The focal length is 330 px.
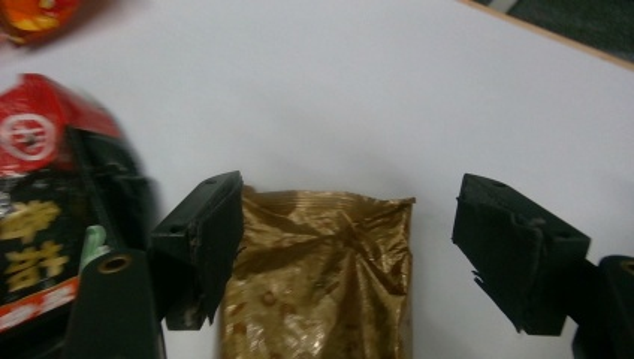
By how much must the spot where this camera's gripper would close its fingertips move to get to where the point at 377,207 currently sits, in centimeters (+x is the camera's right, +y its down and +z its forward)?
(1.9, 0.6, 3.8)

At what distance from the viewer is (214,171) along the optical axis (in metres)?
0.188

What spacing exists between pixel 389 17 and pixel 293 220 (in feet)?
0.603

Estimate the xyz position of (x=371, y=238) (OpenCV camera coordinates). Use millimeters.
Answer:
(25, 26, 145)

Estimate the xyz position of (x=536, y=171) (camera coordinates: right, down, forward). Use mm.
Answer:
(126, -4, 185)

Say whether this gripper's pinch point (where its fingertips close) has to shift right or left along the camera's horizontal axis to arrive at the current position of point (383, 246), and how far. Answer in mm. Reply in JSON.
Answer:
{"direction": "right", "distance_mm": 21}

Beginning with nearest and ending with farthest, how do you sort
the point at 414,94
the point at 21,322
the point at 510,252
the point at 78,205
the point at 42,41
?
the point at 510,252 → the point at 21,322 → the point at 78,205 → the point at 414,94 → the point at 42,41

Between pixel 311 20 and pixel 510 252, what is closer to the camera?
pixel 510 252

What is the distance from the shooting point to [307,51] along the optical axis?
23.1 cm

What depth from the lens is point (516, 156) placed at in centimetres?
19.0

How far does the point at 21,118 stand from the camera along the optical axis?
0.581 feet

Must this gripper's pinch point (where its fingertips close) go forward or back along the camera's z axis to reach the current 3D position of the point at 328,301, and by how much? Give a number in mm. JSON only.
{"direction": "forward", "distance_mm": 22}

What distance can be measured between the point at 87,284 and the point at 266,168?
13.2 cm

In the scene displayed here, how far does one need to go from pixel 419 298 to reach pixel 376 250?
0.037m

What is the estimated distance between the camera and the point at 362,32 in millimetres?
239

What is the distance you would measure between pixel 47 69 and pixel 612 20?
1638 millimetres

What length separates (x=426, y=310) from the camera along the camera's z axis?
0.500 ft

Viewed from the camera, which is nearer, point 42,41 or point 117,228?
point 117,228

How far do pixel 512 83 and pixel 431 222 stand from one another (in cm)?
11.9

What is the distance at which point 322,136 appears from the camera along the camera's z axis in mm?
198

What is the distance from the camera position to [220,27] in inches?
9.60

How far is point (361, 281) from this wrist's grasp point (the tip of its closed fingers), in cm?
4.5

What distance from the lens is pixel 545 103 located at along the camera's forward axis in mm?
207

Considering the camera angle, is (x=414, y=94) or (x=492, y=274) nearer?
(x=492, y=274)

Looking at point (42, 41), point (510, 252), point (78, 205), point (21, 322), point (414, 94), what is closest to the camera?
point (510, 252)

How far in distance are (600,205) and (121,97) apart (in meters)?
0.293

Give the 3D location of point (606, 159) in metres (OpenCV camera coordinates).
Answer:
(0.168, -0.011, 0.187)
